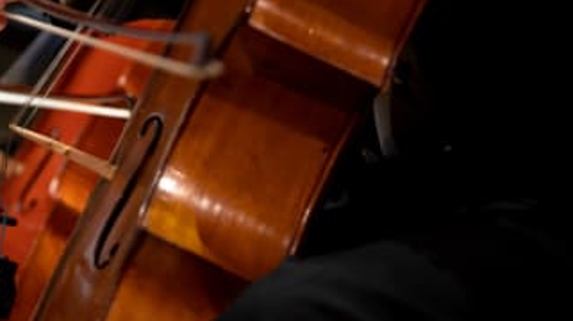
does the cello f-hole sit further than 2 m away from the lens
no

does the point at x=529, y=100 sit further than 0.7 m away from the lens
yes

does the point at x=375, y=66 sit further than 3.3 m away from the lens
no

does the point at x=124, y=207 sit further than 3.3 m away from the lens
no

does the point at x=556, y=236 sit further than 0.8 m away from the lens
yes

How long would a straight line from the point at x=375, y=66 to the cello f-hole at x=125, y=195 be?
0.22 m

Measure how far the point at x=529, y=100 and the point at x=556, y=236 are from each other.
0.12 m

